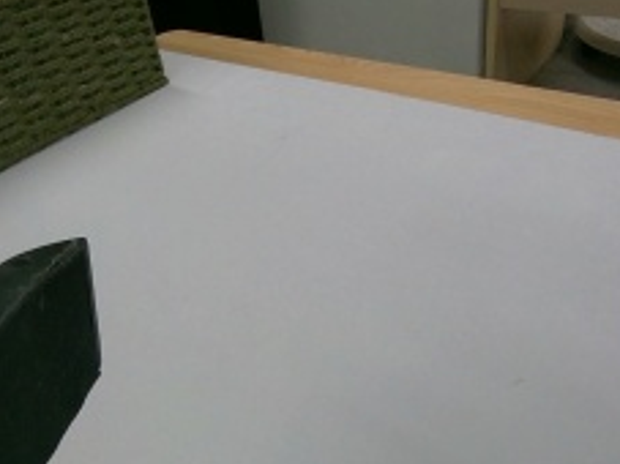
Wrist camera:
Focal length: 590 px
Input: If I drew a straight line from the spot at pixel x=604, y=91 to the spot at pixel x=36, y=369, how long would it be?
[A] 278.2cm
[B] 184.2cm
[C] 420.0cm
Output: B
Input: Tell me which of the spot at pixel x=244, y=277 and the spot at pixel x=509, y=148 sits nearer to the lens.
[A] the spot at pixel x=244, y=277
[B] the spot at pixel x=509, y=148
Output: A
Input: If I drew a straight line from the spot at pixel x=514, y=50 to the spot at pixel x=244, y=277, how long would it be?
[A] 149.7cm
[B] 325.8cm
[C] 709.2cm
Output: A
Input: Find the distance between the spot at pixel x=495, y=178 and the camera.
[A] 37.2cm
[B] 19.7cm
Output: A
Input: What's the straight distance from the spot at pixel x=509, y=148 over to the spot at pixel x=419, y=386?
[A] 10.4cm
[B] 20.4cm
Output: B
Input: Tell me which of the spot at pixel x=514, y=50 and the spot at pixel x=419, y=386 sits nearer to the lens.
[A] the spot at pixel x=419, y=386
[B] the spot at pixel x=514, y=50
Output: A
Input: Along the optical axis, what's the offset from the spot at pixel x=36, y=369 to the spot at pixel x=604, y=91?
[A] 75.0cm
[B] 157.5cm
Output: B
